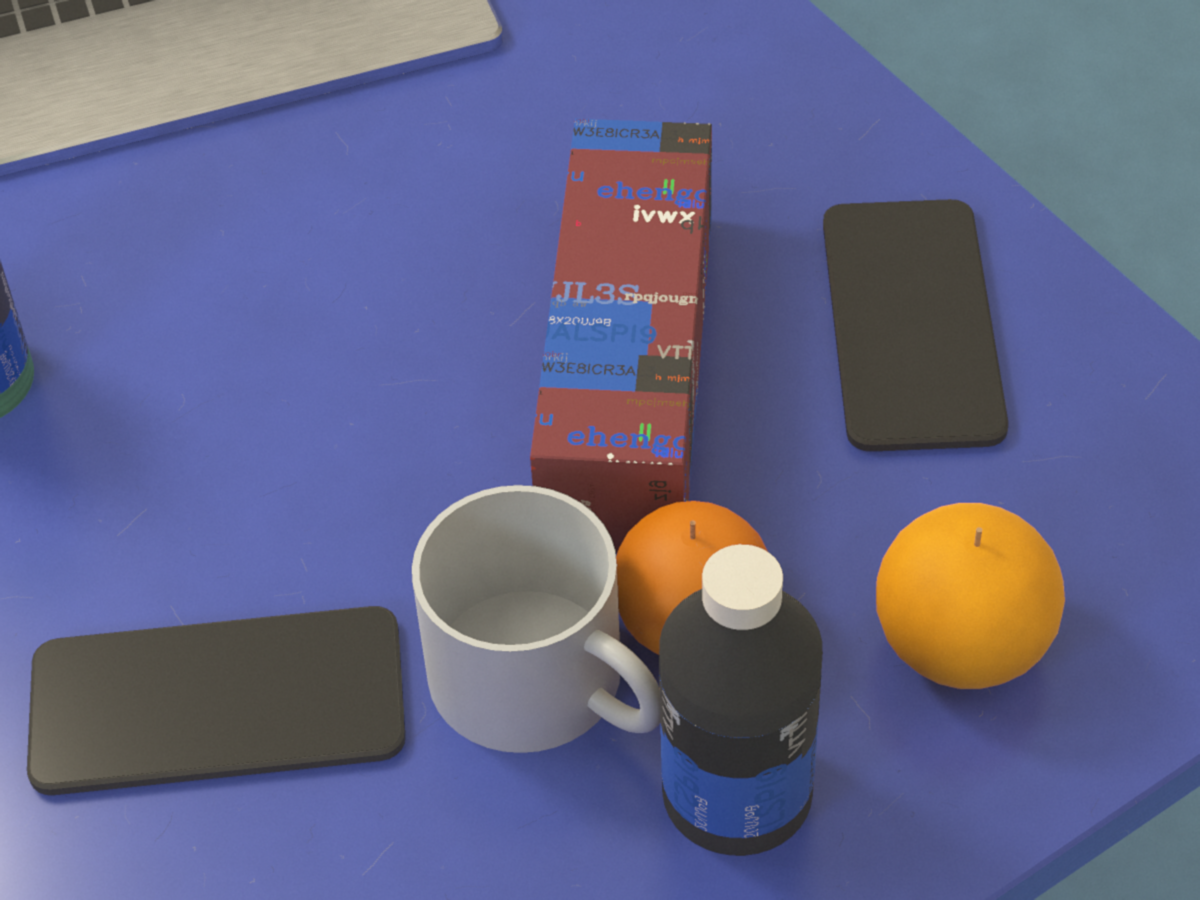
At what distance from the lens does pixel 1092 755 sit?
41.75 inches

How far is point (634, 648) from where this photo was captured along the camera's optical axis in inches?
43.38

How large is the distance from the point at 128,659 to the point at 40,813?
0.258 ft

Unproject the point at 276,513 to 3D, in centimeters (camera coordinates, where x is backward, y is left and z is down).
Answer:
(-115.5, 14.9, 2.9)

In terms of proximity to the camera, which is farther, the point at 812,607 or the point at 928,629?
the point at 812,607

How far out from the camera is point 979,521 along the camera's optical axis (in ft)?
3.444

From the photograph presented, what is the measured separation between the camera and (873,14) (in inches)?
90.75

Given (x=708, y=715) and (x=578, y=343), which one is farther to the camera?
(x=578, y=343)

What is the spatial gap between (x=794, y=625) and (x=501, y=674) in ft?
0.445

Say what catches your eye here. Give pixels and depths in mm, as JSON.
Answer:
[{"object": "phone", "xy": [913, 326], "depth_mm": 1204}]

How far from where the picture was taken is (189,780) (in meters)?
1.064

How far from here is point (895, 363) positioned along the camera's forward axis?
3.902ft

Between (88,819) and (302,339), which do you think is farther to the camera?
(302,339)

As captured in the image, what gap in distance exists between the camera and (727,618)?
0.933 meters

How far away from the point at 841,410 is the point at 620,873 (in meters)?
0.267

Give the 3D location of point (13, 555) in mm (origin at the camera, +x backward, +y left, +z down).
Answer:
(-1144, 268, 48)

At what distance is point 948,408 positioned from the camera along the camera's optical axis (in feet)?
3.842

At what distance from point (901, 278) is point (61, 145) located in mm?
439
